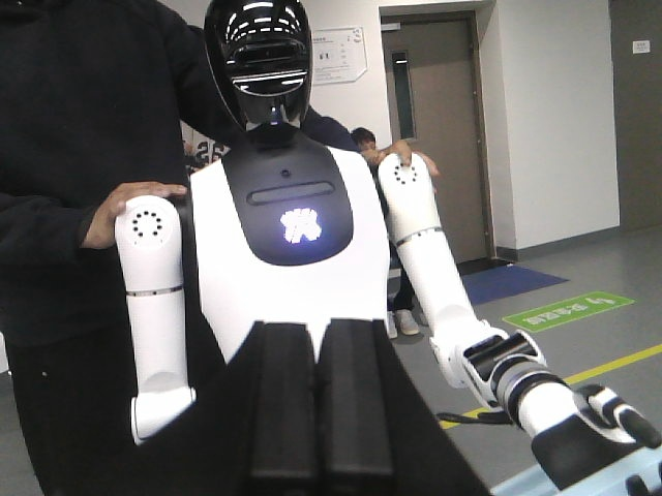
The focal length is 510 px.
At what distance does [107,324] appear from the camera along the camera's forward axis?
968 millimetres

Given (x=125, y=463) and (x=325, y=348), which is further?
(x=325, y=348)

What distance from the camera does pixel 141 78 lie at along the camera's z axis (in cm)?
96.9

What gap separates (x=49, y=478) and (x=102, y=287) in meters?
0.392

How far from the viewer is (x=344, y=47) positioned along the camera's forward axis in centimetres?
362.5

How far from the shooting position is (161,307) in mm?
771

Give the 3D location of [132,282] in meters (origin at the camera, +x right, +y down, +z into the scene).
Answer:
(-0.278, 0.086, 0.761)

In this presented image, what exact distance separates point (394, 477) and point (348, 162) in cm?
75.8

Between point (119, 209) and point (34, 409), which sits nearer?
point (119, 209)

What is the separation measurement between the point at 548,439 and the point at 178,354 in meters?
0.551

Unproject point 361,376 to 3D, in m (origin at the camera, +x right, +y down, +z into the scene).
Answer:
(0.008, 0.030, 0.099)

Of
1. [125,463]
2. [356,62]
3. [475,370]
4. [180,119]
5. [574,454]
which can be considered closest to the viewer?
[125,463]

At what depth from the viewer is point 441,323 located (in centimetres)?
80.0

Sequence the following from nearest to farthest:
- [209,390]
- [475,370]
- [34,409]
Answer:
[209,390] < [475,370] < [34,409]

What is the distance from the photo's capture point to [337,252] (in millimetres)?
732

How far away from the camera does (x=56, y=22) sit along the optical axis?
2.875 feet

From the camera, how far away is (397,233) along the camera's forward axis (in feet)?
2.800

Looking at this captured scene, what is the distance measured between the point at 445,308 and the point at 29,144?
747 millimetres

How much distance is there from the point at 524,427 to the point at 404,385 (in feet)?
1.383

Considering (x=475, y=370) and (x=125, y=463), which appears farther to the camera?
(x=475, y=370)

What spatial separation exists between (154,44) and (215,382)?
3.307 feet

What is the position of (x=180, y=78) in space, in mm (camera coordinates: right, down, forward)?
(-289, -306, 1063)

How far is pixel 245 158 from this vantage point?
789 millimetres
